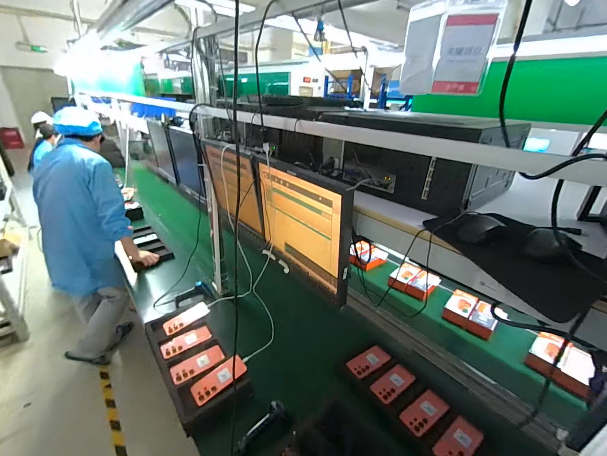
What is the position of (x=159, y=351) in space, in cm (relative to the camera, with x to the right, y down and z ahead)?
(-53.8, 46.1, 106.9)

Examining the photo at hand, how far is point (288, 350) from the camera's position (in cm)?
107.5

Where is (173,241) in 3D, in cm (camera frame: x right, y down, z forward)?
(-90.0, 9.6, 197.7)

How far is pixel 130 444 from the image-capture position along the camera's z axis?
1452 millimetres

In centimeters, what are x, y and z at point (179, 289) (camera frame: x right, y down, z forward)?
(-64.3, 32.3, 149.0)

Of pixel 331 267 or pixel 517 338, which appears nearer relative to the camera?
pixel 331 267

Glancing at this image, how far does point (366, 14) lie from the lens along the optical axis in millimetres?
1392

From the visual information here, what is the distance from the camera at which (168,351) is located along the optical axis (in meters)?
1.067

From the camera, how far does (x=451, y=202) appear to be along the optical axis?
0.588 metres

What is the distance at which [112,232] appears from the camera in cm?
160.8

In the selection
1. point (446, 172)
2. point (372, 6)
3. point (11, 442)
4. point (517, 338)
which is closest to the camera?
point (446, 172)

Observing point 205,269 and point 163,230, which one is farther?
point 163,230

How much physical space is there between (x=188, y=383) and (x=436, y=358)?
92.9 centimetres

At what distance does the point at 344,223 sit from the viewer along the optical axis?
61.7 cm

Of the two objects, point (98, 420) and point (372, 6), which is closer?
point (372, 6)

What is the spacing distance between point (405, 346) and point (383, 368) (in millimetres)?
188

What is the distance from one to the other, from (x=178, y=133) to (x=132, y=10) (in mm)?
621

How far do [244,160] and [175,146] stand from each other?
2.574 feet

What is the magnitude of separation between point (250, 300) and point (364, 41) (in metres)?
1.432

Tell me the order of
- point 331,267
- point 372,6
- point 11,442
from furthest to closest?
point 11,442 > point 372,6 > point 331,267

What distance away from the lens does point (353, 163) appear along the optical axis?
29.52 inches

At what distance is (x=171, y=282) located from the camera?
62.05 inches

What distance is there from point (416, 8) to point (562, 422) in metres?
0.637
